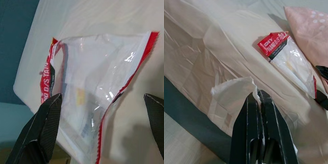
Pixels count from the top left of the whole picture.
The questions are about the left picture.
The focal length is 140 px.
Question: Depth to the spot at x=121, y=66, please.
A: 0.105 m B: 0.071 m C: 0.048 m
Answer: A

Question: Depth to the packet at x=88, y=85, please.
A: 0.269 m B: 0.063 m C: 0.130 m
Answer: C

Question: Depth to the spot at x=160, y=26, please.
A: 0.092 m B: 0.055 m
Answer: A

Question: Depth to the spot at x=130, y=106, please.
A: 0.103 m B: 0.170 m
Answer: A

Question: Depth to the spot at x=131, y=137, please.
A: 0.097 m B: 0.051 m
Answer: A

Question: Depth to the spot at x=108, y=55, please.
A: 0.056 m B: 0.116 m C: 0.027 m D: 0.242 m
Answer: B

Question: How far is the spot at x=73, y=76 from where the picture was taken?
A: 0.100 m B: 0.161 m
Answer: B

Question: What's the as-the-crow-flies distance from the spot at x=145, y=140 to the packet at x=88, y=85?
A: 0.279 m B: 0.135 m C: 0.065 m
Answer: C

